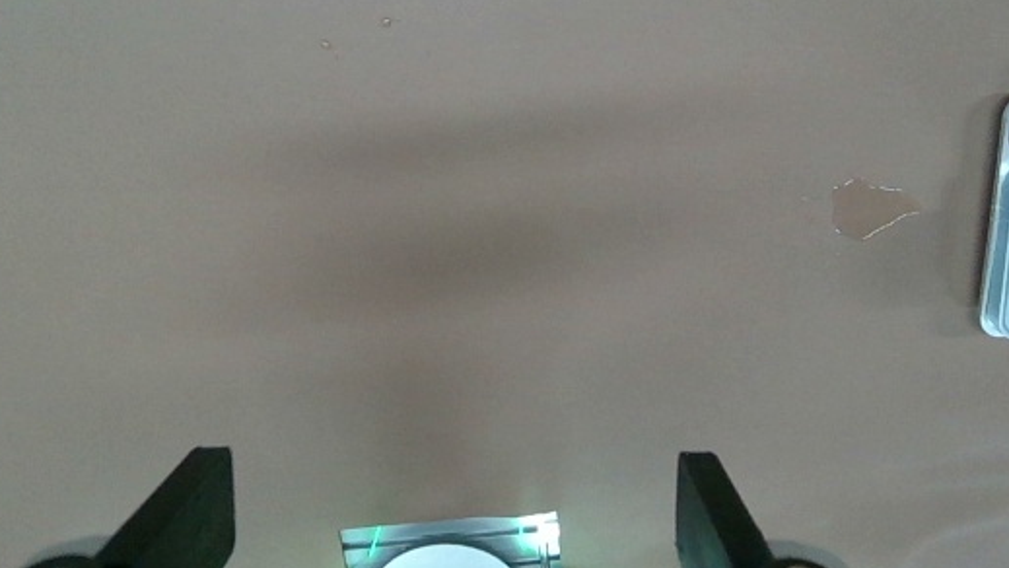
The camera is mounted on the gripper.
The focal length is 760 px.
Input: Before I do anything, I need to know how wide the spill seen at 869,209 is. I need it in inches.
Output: 2.2 inches
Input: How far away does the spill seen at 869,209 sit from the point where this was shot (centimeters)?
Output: 58.9 centimeters
